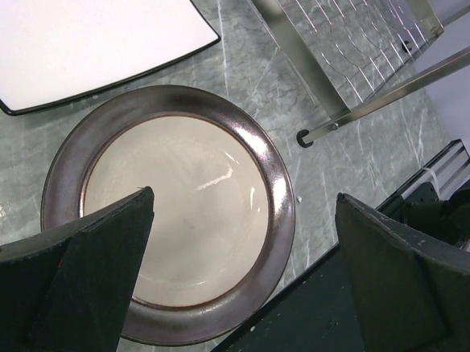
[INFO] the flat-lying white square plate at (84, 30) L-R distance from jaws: 150 mm to the left
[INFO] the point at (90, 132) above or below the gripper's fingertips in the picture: above
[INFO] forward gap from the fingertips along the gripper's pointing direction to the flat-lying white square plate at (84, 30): 185 mm
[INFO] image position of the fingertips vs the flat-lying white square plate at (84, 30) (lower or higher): lower
